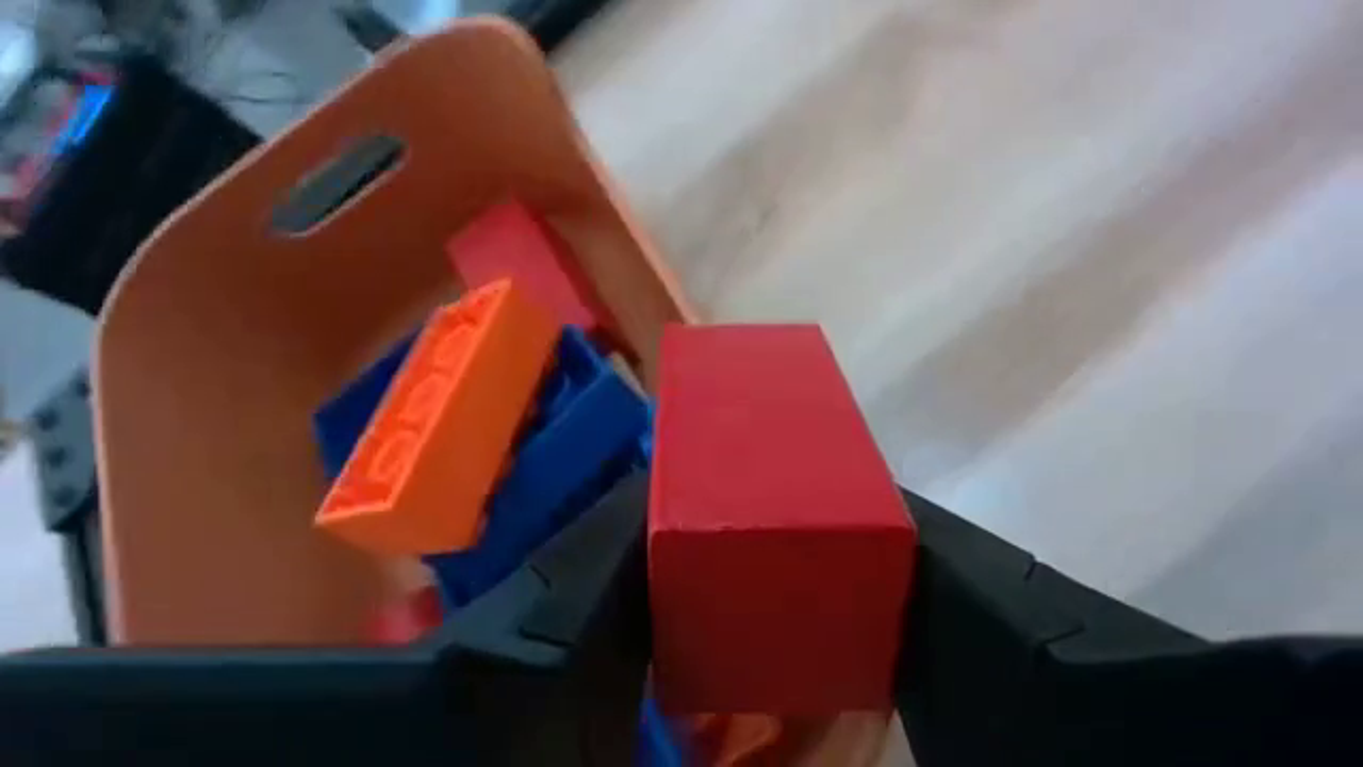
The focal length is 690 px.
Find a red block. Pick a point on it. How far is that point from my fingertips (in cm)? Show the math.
Where the fingertips would meet: pixel (751, 510), depth ≈ 11.0 cm
Red block: pixel (782, 533), depth ≈ 7.7 cm
Ahead = object depth - fingertip depth = 7.7 - 11.0 = -3.3 cm
Right of the fingertips ≈ 0.0 cm
Down from the fingertips ≈ -0.3 cm
Total distance = √(ahead² + right² + down²) = √((-3.3)² + 0.0² + (-0.3)²) = 3.3 cm
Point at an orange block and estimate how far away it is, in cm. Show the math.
Position in the image: (422, 467)
Opposite edges: (381, 552), (527, 300)
Size in the image = √((527 - 381)² + (552 - 300)²) = 291 px
True size ≈ 6.8 cm
Distance from the camera = focal length · true size / size in the image = 690 · 6.8 / 291 = 16.1 cm
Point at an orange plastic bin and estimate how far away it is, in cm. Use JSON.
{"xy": [252, 309], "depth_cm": 21.0}
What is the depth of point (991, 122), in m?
0.202
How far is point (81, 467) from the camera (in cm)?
26.0
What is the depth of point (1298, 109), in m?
0.174
